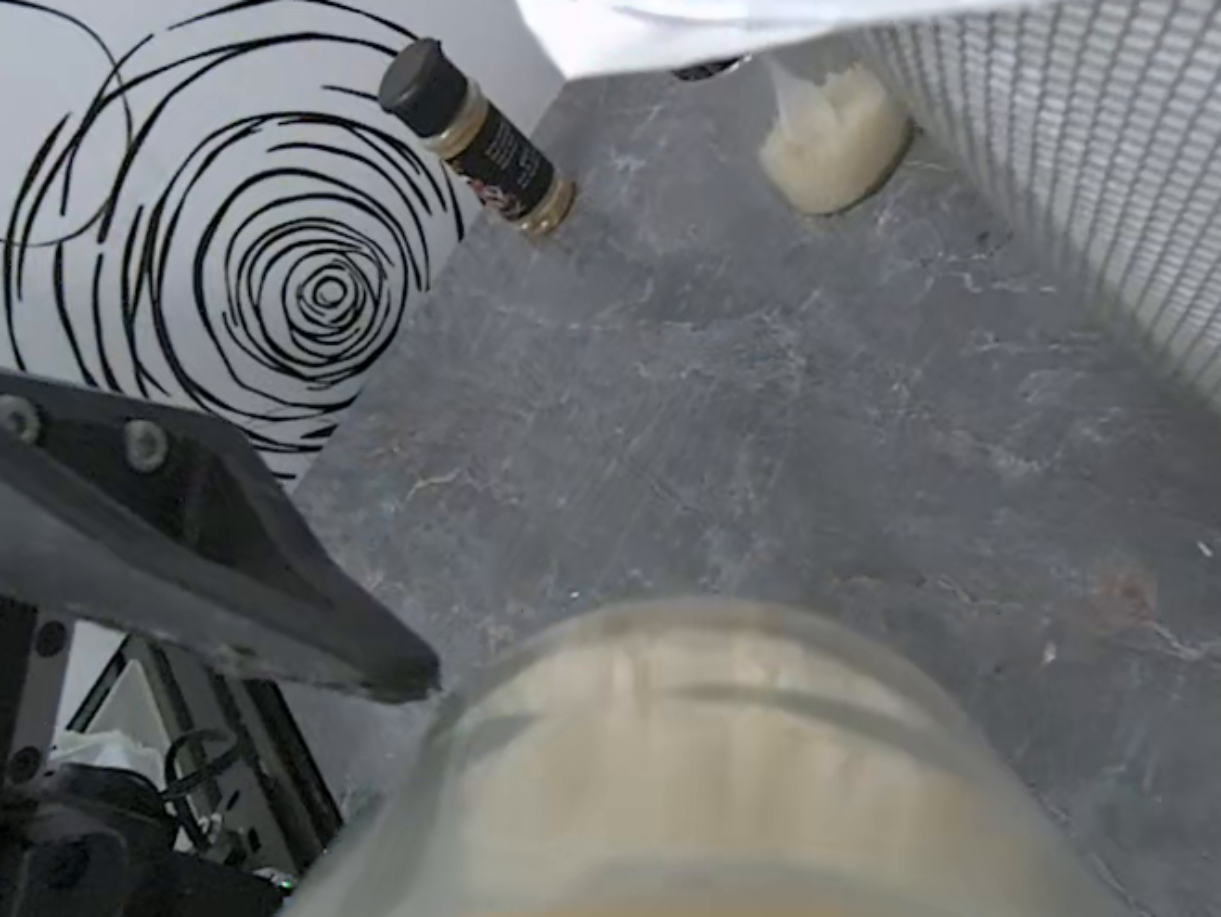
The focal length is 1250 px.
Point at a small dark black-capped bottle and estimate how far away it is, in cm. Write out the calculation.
Pixel: (433, 95)
Endpoints: (394, 58), (560, 223)
Size in pixels = sqrt((560 - 394)^2 + (223 - 58)^2) = 234 px
Actual size ≈ 11.3 cm
Distance = focal length * actual size / size in pixels = 1250 * 11.3 / 234 = 60.4 cm
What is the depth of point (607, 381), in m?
0.585
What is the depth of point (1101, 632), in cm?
37.3
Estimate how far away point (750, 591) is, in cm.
47.2
